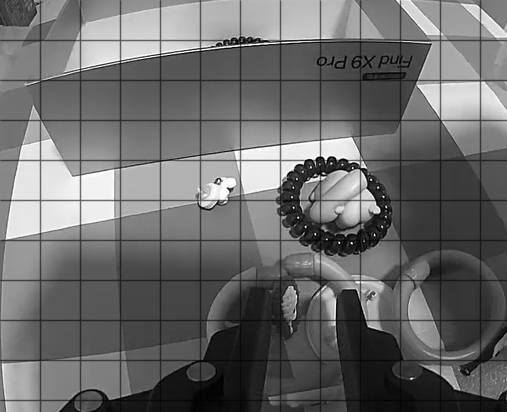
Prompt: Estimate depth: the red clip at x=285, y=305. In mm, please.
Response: 131 mm.

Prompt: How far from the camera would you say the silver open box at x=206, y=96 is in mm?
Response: 153 mm.

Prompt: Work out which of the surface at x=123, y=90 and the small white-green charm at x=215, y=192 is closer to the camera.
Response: The surface at x=123, y=90.

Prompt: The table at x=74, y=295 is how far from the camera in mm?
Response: 145 mm.

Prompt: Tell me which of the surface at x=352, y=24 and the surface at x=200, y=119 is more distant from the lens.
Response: The surface at x=352, y=24.

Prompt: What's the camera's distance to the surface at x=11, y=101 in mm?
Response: 212 mm.

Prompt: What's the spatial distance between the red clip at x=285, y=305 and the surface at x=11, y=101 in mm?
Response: 227 mm.

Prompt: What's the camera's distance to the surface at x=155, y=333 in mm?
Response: 138 mm.

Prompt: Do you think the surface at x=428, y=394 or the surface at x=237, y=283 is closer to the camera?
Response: The surface at x=428, y=394.

